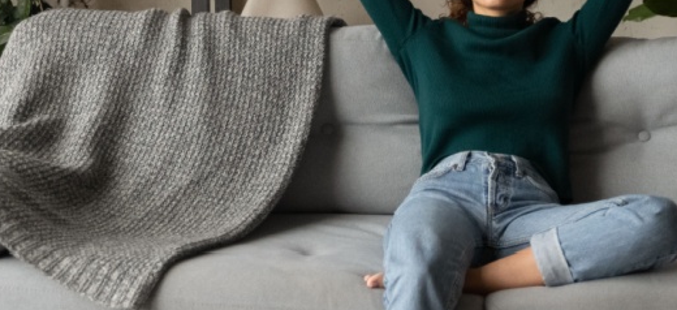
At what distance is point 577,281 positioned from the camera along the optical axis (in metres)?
2.20

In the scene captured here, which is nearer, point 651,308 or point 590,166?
point 651,308

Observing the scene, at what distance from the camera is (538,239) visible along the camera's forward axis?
2.23 m

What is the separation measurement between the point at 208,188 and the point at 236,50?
31 cm

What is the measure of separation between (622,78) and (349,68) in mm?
516

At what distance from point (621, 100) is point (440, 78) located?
0.36 m

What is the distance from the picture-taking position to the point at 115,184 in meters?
2.68

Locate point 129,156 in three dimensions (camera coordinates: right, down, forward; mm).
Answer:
(-372, 4, 2727)

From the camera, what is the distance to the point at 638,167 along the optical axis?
9.00ft

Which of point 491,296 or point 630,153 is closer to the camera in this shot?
point 491,296

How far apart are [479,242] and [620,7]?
639 millimetres

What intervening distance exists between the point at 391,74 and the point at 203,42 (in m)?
0.36

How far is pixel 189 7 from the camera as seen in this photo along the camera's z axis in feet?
13.3

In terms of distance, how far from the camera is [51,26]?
2.88 m

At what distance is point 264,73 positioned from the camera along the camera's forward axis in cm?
283

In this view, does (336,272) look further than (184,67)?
No

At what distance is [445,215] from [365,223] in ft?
1.41

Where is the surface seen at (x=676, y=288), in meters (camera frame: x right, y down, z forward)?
(0.50, 0.20, 2.17)

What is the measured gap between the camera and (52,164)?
2595 mm

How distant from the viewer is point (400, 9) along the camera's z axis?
110 inches

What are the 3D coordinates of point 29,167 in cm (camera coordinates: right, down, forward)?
(-51, 2, 252)
